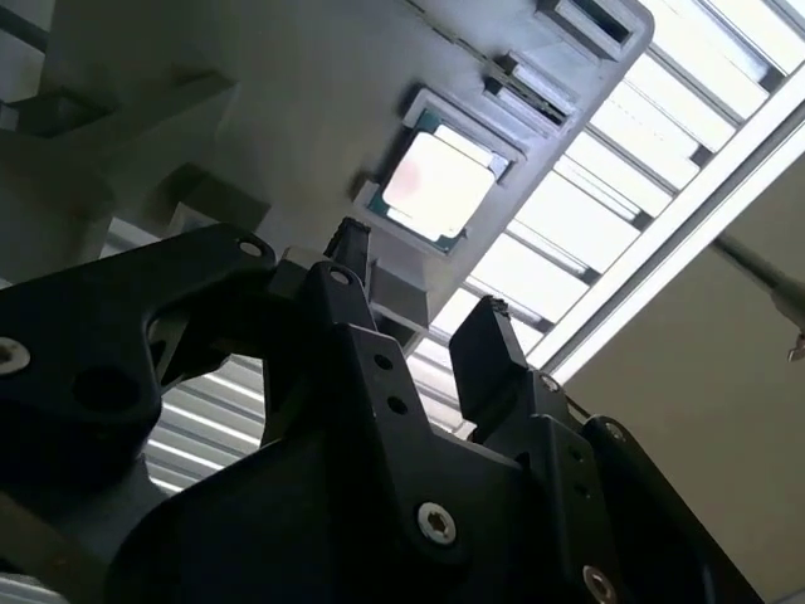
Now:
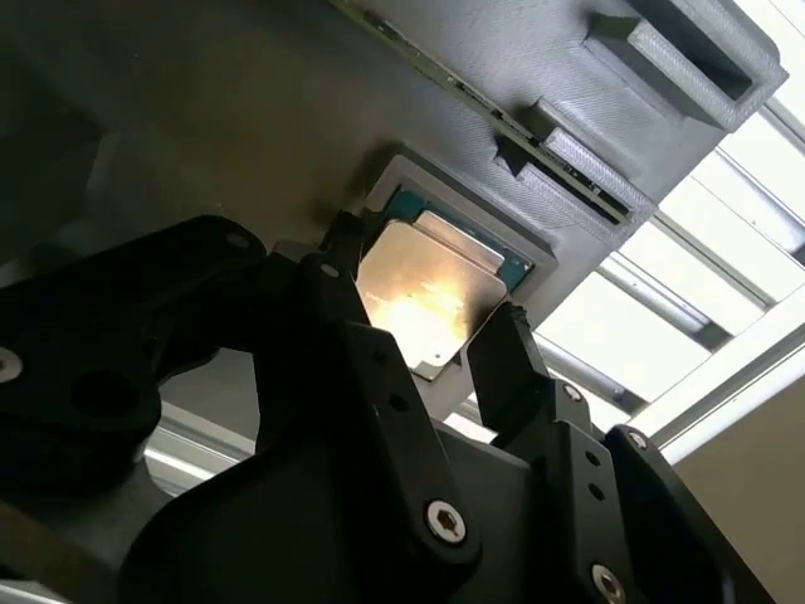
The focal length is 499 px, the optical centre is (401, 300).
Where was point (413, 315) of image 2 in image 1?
[433, 201]
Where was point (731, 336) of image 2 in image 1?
[652, 218]
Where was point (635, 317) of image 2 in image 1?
[585, 206]
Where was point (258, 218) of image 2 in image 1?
[330, 138]
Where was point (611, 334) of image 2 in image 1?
[569, 219]
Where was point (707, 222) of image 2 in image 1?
[626, 133]
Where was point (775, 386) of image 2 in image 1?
[687, 256]
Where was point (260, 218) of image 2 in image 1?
[332, 138]
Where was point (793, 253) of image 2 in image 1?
[690, 157]
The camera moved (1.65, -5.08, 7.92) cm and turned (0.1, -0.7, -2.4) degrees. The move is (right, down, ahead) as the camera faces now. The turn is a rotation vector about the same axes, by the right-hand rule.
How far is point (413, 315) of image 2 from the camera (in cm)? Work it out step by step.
Same point in image 1: (433, 201)
Lens distortion: small
Without the rotation = (433, 201) rotated by (-0.1, 0.7, 2.4) degrees = (443, 203)
Disparity in y = 203 - 315 = -112 px
Pixels from centre = 203 - 300 = -97 px
Depth = (focal length × move down - pixels from centre × move ahead) / disparity = (499 × (-5.08) - (-97) × 7.92) / (-112) = (-2534.92 - (-768.24)) / (-112) = -1766.68 / (-112) = 15.8 cm
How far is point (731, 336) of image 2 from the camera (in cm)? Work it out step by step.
Same point in image 1: (652, 218)
Lens distortion: small
Without the rotation = (652, 218) rotated by (-0.1, 0.7, 2.4) degrees = (663, 229)
Disparity in y = 229 - 336 = -107 px
Pixels from centre = 229 - 300 = -71 px
Depth = (focal length × move down - pixels from centre × move ahead) / disparity = (499 × (-5.08) - (-71) × 7.92) / (-107) = (-2534.92 - (-562.32)) / (-107) = -1972.6 / (-107) = 18.4 cm
